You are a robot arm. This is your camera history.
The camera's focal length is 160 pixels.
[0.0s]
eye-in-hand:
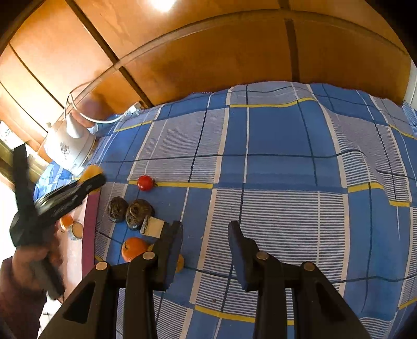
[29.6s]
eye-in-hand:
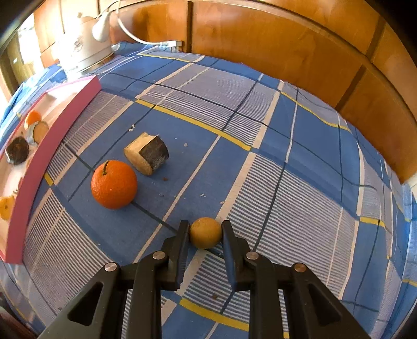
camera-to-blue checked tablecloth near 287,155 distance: 0.164 metres
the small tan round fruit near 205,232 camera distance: 0.107 metres
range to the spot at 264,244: 0.121 metres
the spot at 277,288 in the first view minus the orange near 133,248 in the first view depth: -0.121 metres
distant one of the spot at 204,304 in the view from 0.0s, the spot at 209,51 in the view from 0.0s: the spot at 209,51 in the view from 0.0s
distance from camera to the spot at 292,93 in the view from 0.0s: 0.224 metres
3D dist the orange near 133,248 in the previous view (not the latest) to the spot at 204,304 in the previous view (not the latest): 0.109 metres
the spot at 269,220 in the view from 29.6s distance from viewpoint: 0.131 metres
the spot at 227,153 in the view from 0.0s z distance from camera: 0.226 metres
